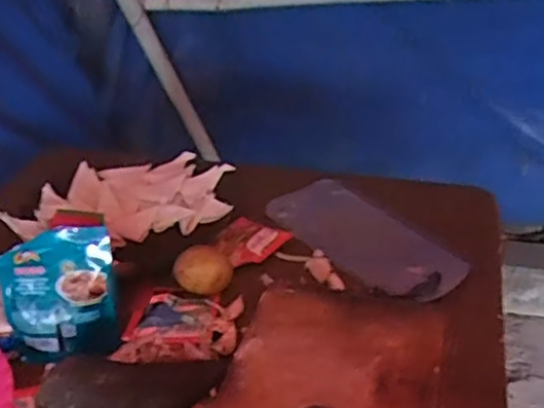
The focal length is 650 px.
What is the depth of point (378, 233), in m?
0.682
